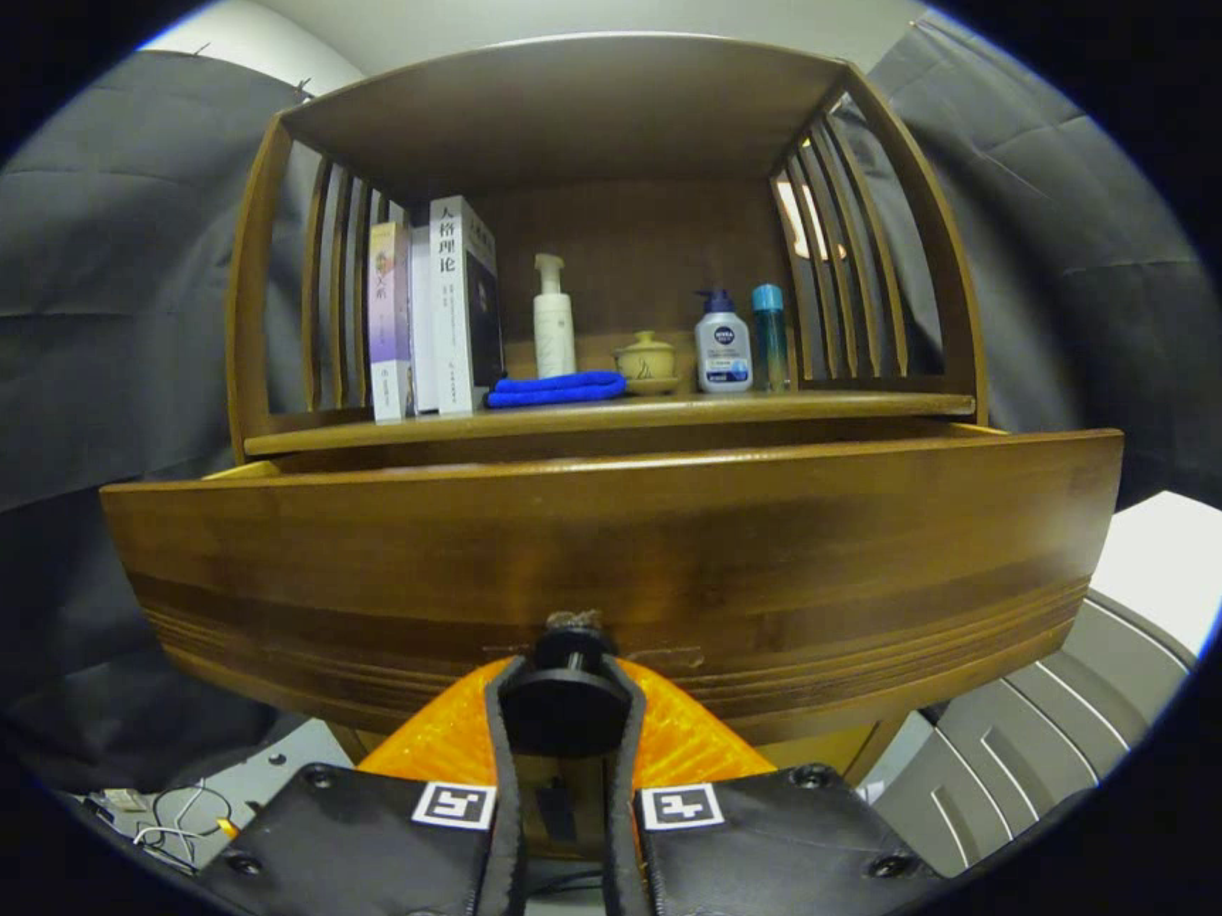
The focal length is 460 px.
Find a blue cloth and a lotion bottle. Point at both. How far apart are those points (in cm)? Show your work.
Blue cloth: at (580, 386), depth ≈ 44.8 cm
Lotion bottle: at (555, 336), depth ≈ 48.8 cm
Offset across the image ≈ 8.0 cm
Depth offset = 48.8 − 44.8 = 4.0 cm
Total distance = √(offset across the image² + depth offset²) = √(8.0² + 4.0²) = 8.9 cm
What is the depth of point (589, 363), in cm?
59.5
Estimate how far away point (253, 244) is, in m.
0.251
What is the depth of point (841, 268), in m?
0.378
